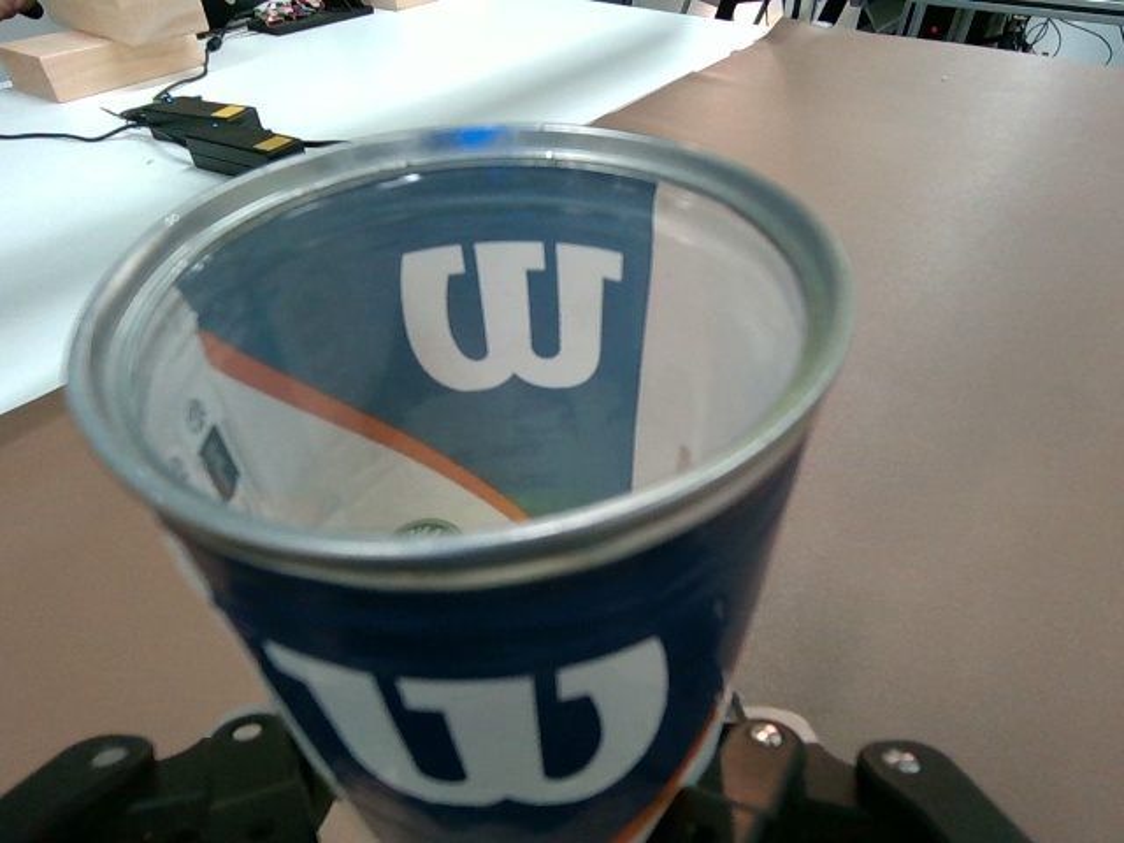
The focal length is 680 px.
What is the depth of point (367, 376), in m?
0.141
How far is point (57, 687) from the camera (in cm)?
25.0
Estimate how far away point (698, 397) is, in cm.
13.4
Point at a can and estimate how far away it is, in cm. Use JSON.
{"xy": [462, 399], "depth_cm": 14.9}
